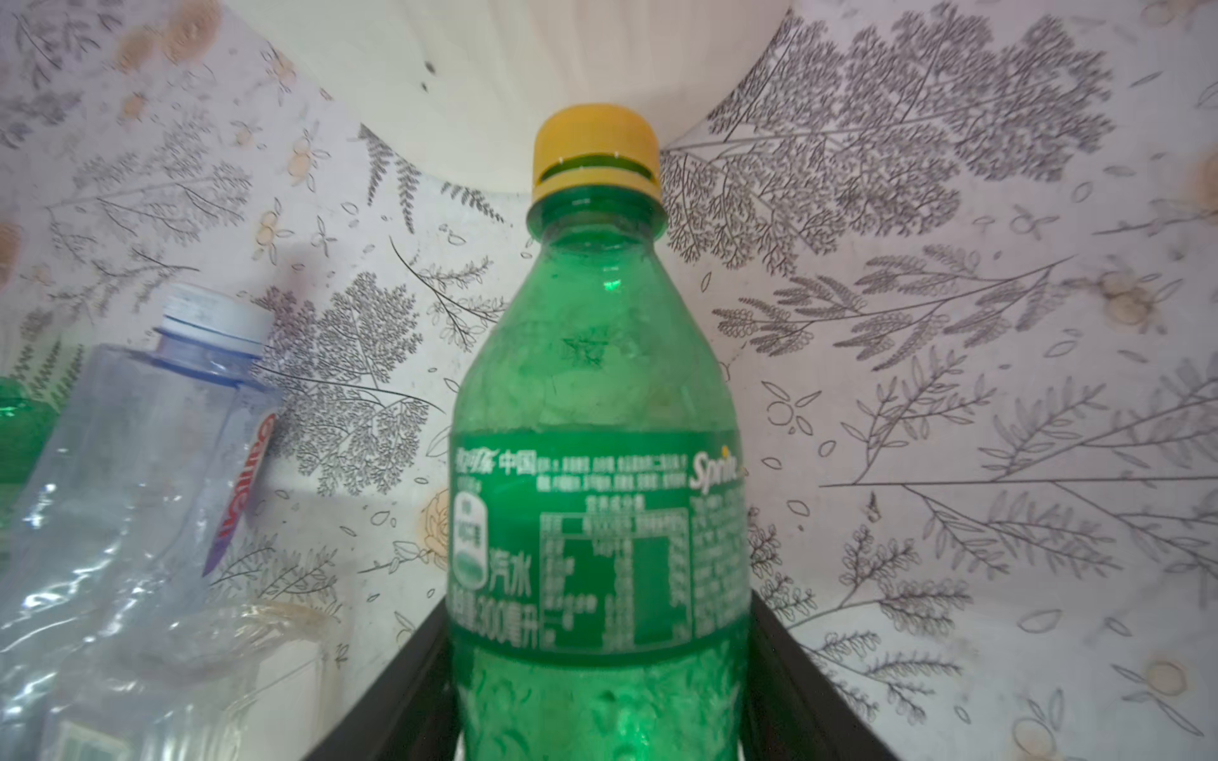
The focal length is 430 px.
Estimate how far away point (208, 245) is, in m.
0.215
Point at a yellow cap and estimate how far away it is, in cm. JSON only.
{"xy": [598, 146], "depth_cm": 8.7}
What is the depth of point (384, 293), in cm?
18.8
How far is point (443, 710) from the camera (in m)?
0.075
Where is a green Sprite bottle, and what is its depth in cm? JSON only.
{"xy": [598, 543], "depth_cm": 6.1}
